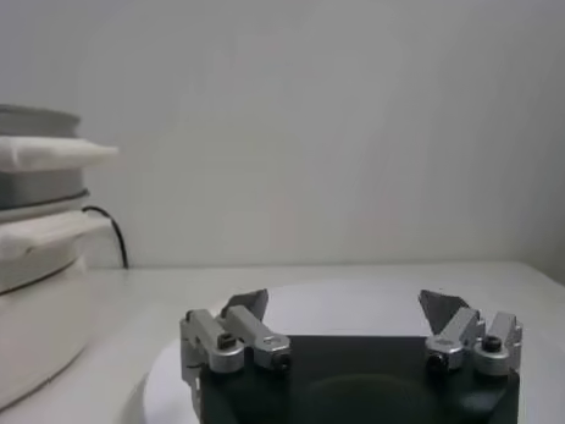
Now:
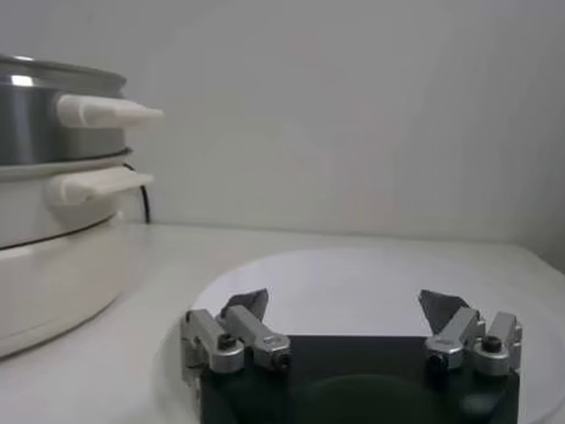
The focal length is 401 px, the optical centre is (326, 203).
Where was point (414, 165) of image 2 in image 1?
[400, 185]
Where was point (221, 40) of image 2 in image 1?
[190, 73]
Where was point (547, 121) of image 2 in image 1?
[533, 130]
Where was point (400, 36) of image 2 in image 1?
[374, 54]
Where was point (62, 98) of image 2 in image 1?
out of view
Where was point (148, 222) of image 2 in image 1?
[123, 267]
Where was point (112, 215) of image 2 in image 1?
[69, 265]
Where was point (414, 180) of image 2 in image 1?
[401, 201]
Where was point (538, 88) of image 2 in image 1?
[521, 97]
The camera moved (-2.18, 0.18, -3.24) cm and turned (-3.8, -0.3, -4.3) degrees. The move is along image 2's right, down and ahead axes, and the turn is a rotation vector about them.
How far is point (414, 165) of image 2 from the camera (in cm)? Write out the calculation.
In image 1: (400, 185)
Lens distortion: small
Without the rotation = (400, 185) rotated by (3.8, 0.3, 4.3) degrees = (405, 164)
Shift in x = 405 - 414 = -9 px, too small to triangulate
Depth ≈ 64.4 cm
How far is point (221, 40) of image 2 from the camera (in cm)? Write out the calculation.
In image 1: (190, 73)
Lens distortion: small
Without the rotation = (190, 73) rotated by (3.8, 0.3, 4.3) degrees = (200, 33)
Shift in x = 200 - 221 = -21 px
Pixels from centre = 200 - 326 = -126 px
Depth = (focal length * move right - pixels from centre * move ahead) / shift = (401 * (-2.18) - (-126) * (-3.24)) / (-21) = (-874.18 - 408.24) / (-21) = -1282.42 / (-21) = 61.1 cm
